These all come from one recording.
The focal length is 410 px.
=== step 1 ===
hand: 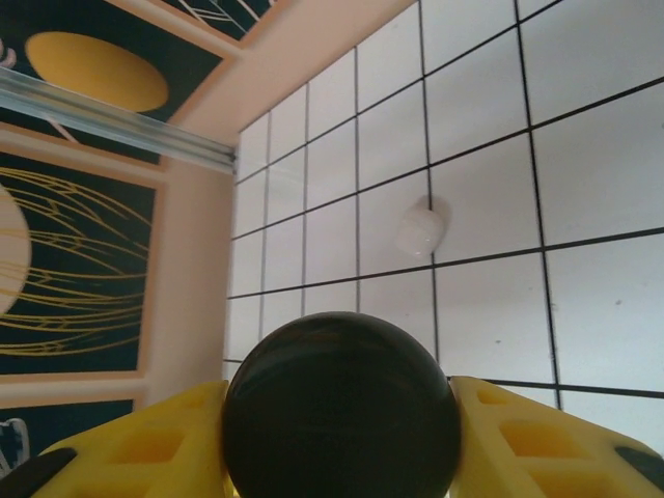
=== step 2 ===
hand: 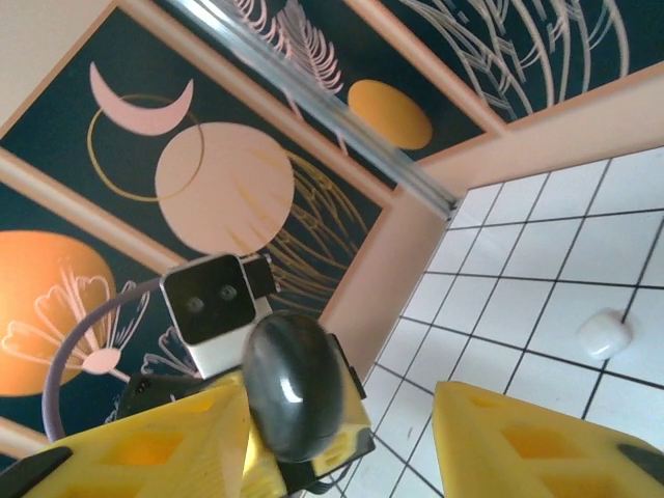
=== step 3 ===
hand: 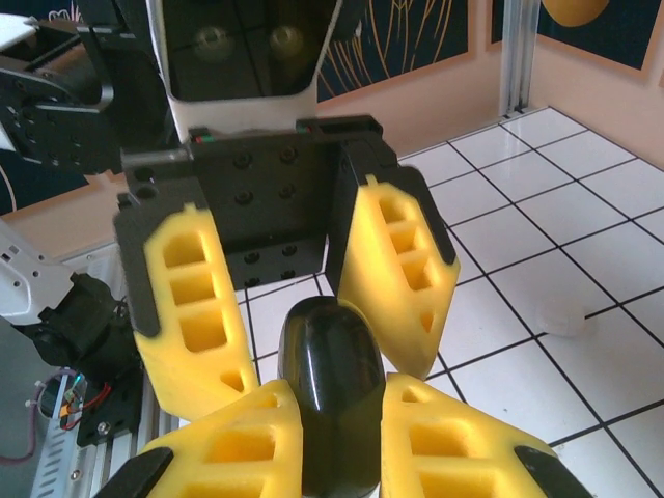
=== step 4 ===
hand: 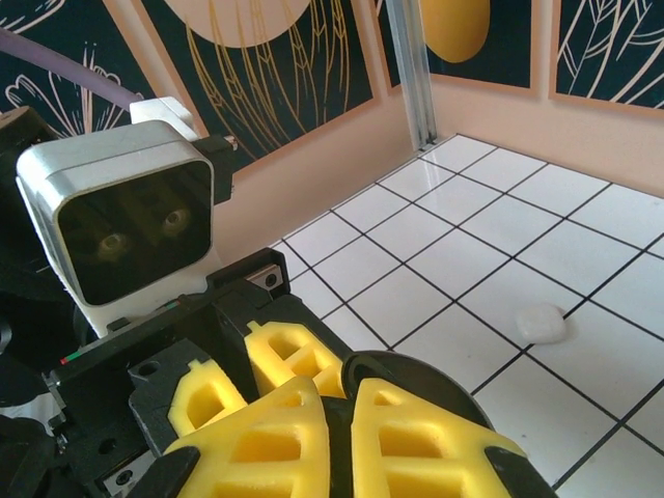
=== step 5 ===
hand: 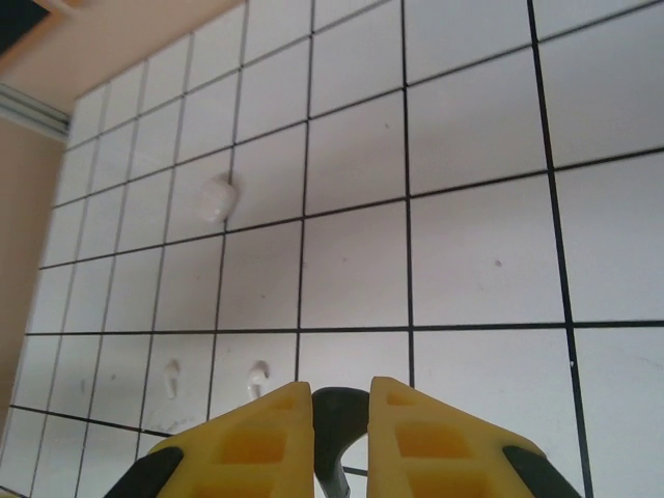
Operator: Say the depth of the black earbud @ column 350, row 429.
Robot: Approximately 9 centimetres
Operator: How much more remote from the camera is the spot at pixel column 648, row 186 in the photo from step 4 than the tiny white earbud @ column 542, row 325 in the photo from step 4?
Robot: Approximately 11 centimetres
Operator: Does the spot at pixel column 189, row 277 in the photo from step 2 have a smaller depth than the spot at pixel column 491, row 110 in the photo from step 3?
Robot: Yes
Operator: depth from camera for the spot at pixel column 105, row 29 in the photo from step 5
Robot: Approximately 56 centimetres
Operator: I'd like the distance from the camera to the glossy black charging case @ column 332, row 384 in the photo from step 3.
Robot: Approximately 8 centimetres
